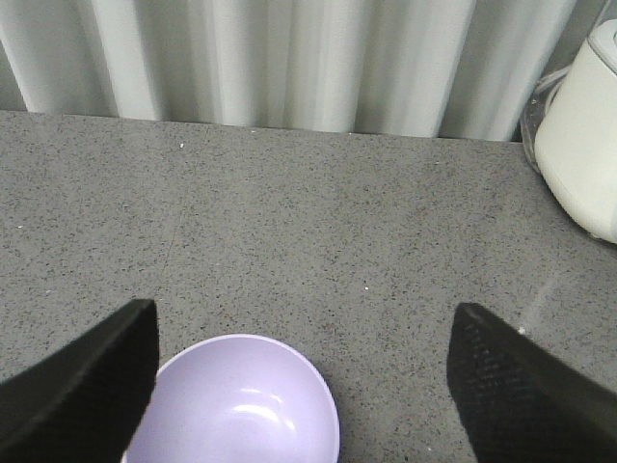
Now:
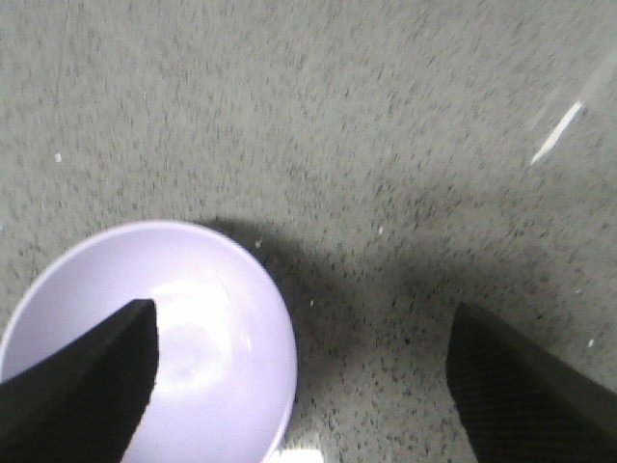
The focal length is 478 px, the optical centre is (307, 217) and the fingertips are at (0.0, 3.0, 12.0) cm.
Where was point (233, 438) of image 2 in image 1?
out of view
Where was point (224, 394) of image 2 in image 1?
out of view
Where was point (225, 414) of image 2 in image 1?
out of view
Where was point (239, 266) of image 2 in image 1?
[296, 373]
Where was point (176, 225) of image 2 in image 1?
[251, 336]
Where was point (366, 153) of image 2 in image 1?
[377, 321]
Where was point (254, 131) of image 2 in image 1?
[300, 297]
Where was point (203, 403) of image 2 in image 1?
out of view
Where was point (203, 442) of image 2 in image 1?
out of view
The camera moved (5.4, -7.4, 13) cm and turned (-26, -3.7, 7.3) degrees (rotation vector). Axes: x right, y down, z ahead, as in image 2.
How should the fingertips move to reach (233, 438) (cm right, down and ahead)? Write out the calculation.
In image 1: out of view, so can't triangulate
Depth ≈ 23.0 cm
Right of the camera = (x - centre x) · depth / focal length = (233 - 307) · 23.0 / 478 = -3.6 cm
Down from the camera = (y - centre y) · depth / focal length = (438 - 217) · 23.0 / 478 = 10.6 cm
Offset = (right, down, depth) - fingertips = (-3.6, 10.6, 23.0) - (0.0, 3.0, 12.0) = (-3.6, 7.6, 11.0) cm
Would closing now pinch that exact spot? no
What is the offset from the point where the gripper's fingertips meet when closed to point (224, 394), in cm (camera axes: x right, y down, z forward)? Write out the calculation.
In image 1: out of view, so can't triangulate
Depth ≈ 25.1 cm
Right of the camera = (x - centre x) · depth / focal length = (224 - 307) · 25.1 / 478 = -4.4 cm
Down from the camera = (y - centre y) · depth / focal length = (394 - 217) · 25.1 / 478 = 9.3 cm
Offset = (right, down, depth) - fingertips = (-4.4, 9.3, 25.1) - (0.0, 3.0, 12.0) = (-4.4, 6.3, 13.1) cm
Would closing now pinch that exact spot? no
